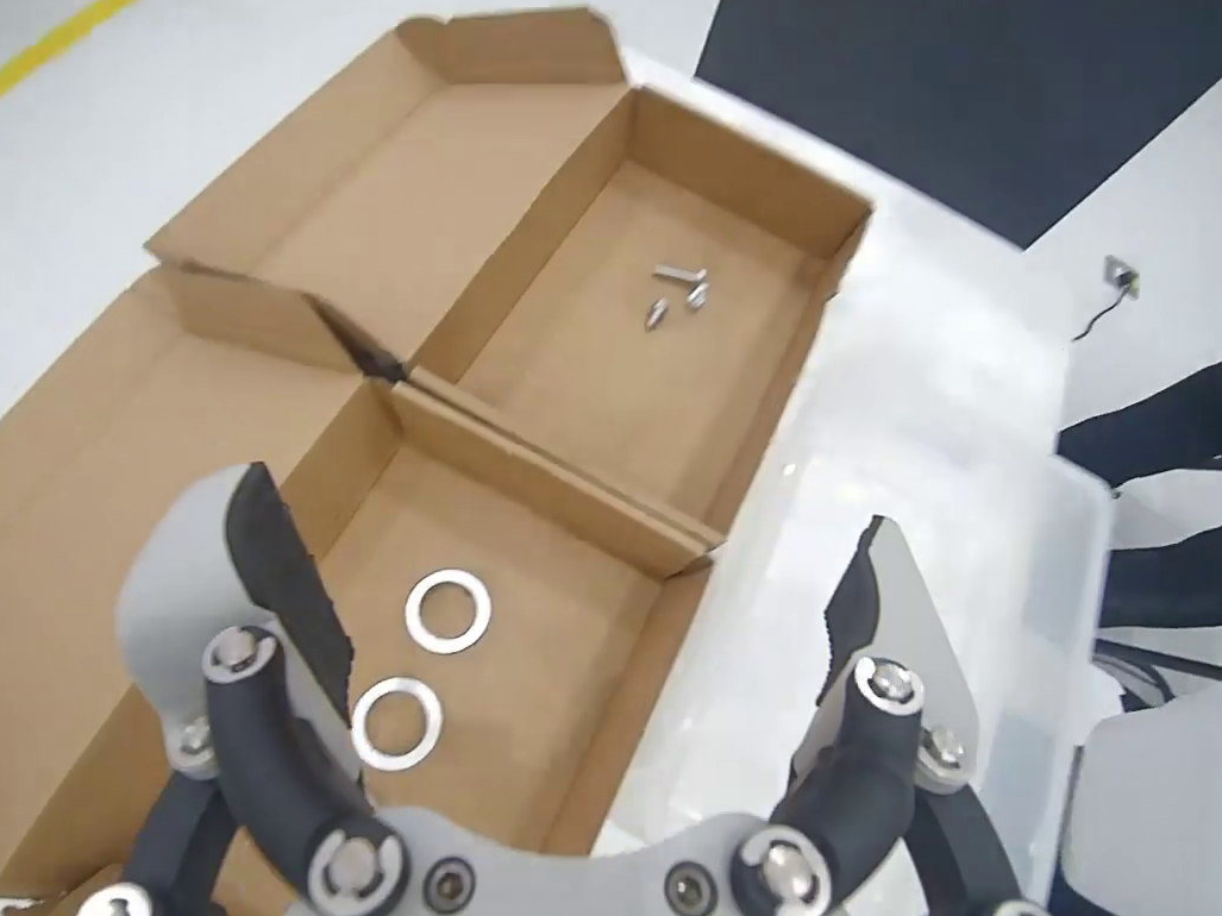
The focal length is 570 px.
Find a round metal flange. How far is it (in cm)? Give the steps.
Location: (411, 685)
Endpoints: (396, 677), (396, 771)
Apparent span = 771 − 677 = 94 px
True span ≈ 5.1 cm
Depth = focal length × true span ÷ apparent span = 570 × 5.1 ÷ 94 = 30.9 cm
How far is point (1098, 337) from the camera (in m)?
1.517
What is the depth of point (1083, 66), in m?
0.779
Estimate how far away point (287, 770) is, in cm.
6.8
